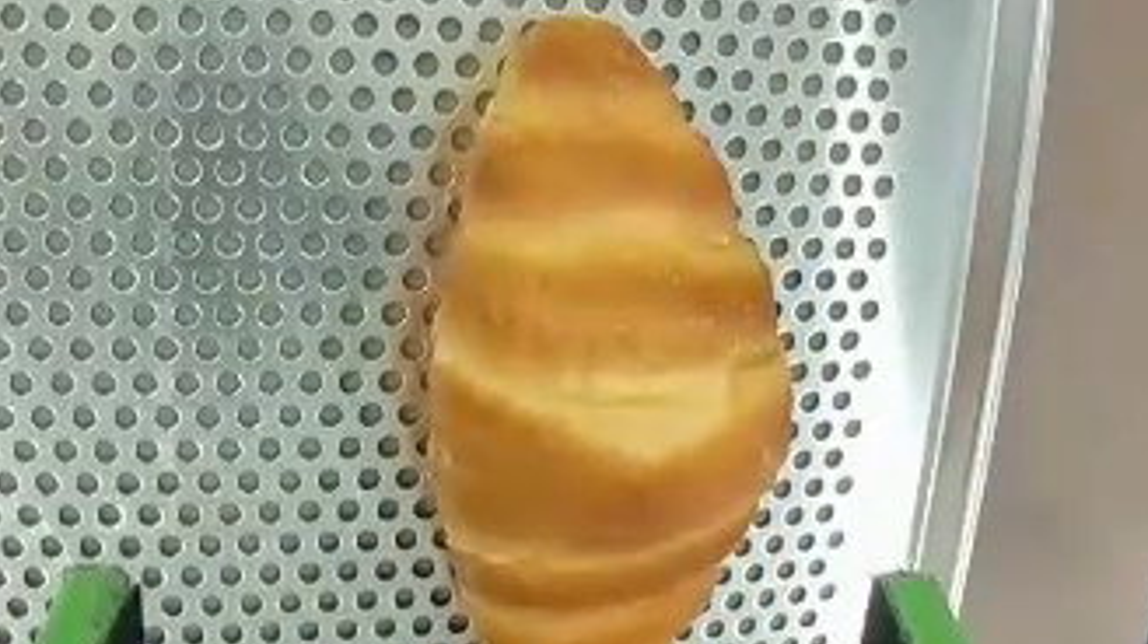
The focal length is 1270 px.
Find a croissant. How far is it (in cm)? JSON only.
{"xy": [603, 376], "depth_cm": 20.9}
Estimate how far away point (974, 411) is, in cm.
27.6
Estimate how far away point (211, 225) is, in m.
0.235
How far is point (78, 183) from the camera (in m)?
0.227
